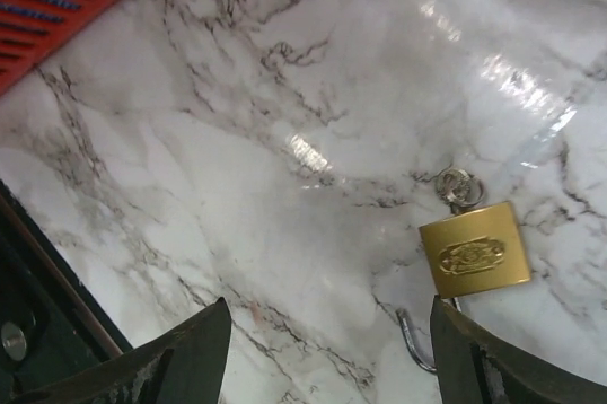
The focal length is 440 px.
[INFO] claw tip to the basket @ <29, 16> distance: 21.9 centimetres
[INFO] end effector approach distance the brass padlock @ <473, 247>: 3.3 centimetres
[INFO] sideways alignment to the brass padlock @ <473, 247>: right by 5.6 centimetres
